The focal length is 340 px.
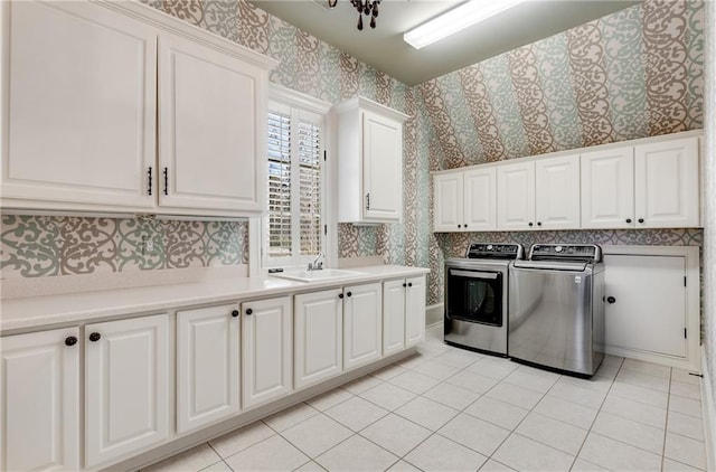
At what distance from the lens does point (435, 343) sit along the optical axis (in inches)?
151

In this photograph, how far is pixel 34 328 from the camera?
1418 mm

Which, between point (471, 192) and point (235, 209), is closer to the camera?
point (235, 209)

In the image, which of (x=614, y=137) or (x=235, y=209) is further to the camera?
(x=614, y=137)

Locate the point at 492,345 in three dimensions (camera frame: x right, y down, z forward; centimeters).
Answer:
(136, 110, 347)

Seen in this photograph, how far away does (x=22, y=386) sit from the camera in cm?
140

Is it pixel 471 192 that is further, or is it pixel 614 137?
pixel 471 192

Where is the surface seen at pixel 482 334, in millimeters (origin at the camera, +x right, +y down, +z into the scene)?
(1284, 1019, 3539)

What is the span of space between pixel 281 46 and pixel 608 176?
3238mm

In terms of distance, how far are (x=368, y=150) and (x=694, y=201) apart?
9.17 feet

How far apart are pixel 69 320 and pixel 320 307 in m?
1.40

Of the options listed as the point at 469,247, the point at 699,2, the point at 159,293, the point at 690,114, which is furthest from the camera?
the point at 469,247

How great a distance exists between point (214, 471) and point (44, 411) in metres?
0.81

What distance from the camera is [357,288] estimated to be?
109 inches

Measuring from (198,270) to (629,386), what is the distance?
11.3 ft

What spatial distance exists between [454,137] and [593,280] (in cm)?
230

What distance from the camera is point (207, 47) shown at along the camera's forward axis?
2121mm

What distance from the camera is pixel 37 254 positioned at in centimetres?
184

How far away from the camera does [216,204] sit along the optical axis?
7.11 feet

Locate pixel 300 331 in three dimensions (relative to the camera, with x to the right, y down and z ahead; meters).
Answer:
(-0.39, 0.66, 2.36)

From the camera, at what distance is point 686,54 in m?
2.74

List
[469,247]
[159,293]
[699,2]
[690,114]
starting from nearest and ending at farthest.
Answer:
[159,293]
[699,2]
[690,114]
[469,247]

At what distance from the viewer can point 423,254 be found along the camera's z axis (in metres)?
4.44
